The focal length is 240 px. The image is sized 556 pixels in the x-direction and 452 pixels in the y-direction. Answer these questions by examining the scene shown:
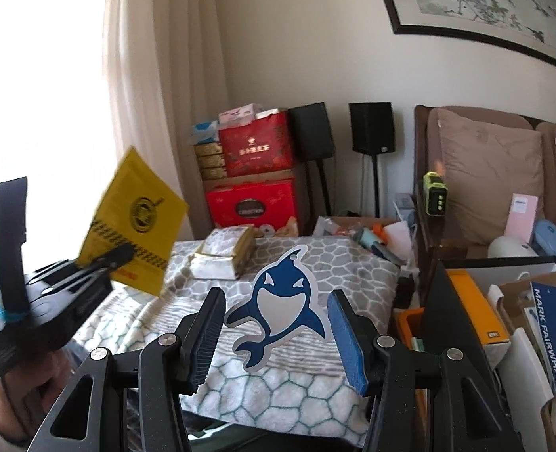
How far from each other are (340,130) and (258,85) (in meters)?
0.478

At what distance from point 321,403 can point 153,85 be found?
91.3cm

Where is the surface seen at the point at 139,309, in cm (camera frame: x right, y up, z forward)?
(-23.8, -14.3, 35.5)

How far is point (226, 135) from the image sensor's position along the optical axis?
2.906 feet

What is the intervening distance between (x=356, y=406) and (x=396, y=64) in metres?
1.250

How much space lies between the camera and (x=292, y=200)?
0.818 m

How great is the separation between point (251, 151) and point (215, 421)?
840 millimetres

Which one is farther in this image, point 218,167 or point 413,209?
point 218,167

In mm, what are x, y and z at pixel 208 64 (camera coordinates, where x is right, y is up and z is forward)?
(-337, 787, 970)

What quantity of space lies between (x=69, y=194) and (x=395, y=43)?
1420 millimetres

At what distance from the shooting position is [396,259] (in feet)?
2.133

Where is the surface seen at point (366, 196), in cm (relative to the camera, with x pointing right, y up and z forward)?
(42.9, 14.4, 113.0)

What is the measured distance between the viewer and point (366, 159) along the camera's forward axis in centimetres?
105.7

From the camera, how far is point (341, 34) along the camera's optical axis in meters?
0.881

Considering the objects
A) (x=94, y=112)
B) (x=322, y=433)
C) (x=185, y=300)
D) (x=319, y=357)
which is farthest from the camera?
(x=94, y=112)

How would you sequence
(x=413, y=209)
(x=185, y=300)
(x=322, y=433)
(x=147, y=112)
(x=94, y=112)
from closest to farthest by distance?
1. (x=322, y=433)
2. (x=185, y=300)
3. (x=94, y=112)
4. (x=147, y=112)
5. (x=413, y=209)

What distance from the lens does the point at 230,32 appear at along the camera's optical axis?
100.3 cm

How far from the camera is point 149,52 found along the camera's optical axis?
0.592m

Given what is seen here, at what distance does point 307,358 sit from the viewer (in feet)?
0.782

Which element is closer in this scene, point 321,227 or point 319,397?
point 319,397

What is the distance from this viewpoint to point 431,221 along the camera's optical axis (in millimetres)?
537

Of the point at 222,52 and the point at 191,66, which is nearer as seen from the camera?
the point at 191,66

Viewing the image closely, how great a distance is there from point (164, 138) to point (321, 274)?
26.26 inches
